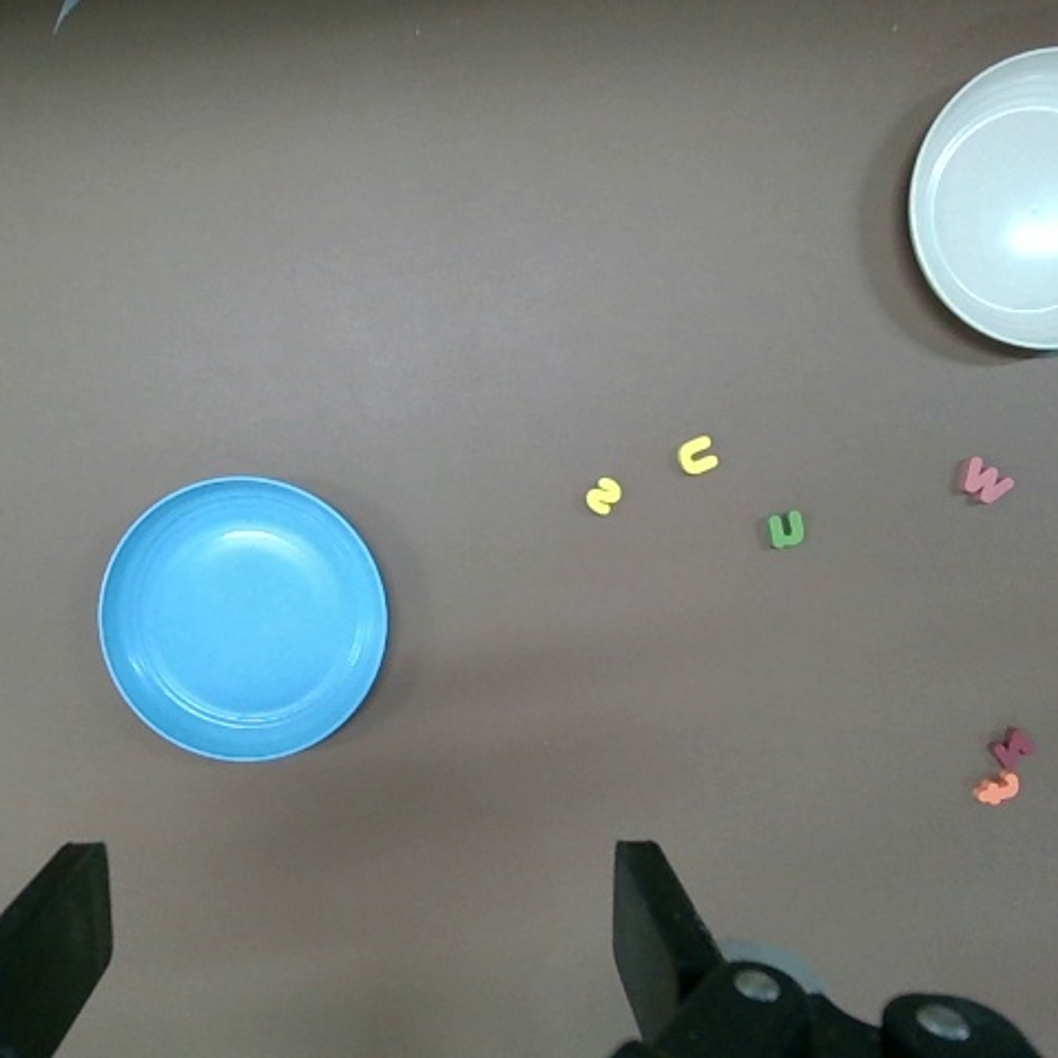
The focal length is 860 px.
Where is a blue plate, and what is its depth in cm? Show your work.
Pixel: (242, 609)
Opposite edges: (100, 618), (386, 618)
Span in the image = 386 - 100 = 286 px
Real span ≈ 19.7 cm
Depth = focal length × real span / span in the image = 860 × 19.7 / 286 = 59.2 cm
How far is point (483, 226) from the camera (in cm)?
59.5
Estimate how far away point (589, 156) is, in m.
0.59
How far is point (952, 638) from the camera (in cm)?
61.6
